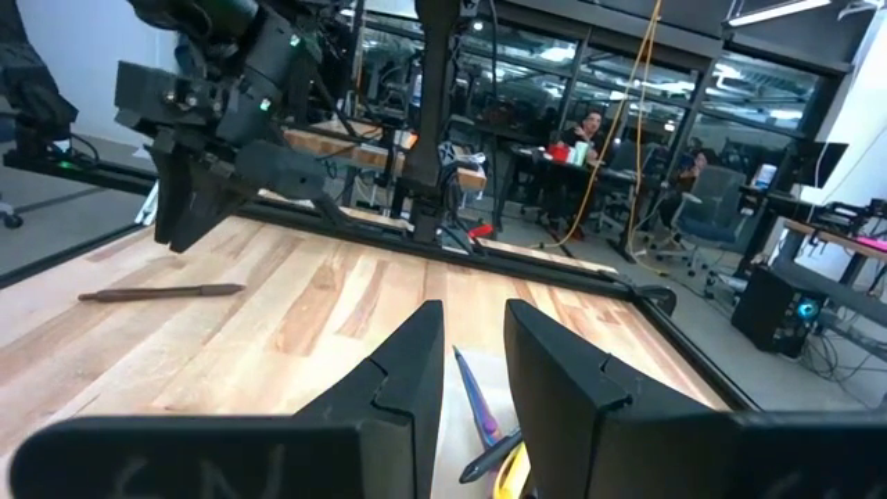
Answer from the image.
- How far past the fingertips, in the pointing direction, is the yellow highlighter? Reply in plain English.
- The fingertips would draw level with the yellow highlighter after a forward move of 4.6 inches.
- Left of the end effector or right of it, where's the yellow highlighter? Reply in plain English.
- To line up with the yellow highlighter, the gripper must shift right.
